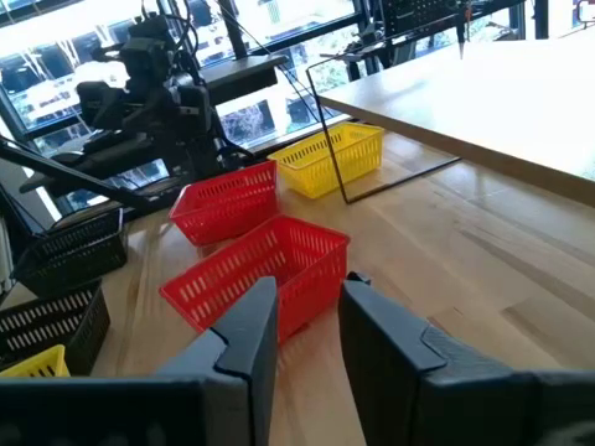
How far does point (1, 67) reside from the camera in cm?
219.4

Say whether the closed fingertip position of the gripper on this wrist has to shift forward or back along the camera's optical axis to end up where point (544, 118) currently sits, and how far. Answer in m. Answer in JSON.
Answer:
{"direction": "forward", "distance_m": 0.130}

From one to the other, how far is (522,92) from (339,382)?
0.805 feet

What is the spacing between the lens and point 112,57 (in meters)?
0.550

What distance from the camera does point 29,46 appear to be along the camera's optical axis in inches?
85.89

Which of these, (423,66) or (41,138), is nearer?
(423,66)

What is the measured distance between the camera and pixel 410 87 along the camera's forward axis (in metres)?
0.395

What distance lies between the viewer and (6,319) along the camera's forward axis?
0.430 metres

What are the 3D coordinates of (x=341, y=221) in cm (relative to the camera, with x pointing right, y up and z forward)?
(5.4, 0.2, 51.1)

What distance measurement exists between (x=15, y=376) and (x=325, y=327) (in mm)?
266

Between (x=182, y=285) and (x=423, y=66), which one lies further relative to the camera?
(x=423, y=66)

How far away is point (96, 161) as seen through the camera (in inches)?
40.64

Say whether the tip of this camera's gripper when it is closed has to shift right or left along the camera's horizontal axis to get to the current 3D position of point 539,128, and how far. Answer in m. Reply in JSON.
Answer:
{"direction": "right", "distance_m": 0.130}

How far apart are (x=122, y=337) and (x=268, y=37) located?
3.433 m

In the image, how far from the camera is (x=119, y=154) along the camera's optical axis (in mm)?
1051

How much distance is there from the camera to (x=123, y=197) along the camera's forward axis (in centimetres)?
71.5

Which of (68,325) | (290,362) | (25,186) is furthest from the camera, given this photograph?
(25,186)

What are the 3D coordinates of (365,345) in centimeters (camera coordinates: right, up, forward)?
(1.4, -2.5, 8.4)

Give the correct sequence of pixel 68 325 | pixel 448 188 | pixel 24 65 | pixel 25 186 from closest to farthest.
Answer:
pixel 68 325
pixel 448 188
pixel 25 186
pixel 24 65

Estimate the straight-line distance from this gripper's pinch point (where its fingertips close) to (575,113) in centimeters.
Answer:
21.3

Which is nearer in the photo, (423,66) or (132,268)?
(423,66)

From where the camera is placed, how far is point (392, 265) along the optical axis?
0.405m

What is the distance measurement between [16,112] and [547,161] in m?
2.843

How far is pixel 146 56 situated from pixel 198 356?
564 millimetres

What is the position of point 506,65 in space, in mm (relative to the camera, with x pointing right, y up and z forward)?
(184, 140, 366)

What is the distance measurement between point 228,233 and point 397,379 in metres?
0.492

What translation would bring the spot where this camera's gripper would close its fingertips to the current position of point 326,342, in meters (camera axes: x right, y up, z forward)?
(0.020, -0.081, 0.227)
